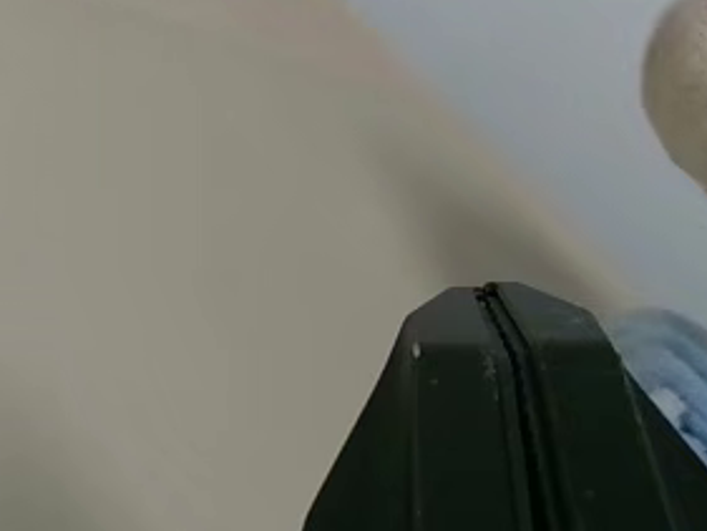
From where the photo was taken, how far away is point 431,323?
8.3 cm

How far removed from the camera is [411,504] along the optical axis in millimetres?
63

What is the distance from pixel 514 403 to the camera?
0.071 m

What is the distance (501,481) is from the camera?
0.065 meters

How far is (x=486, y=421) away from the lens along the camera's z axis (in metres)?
0.069

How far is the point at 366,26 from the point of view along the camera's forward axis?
841 millimetres
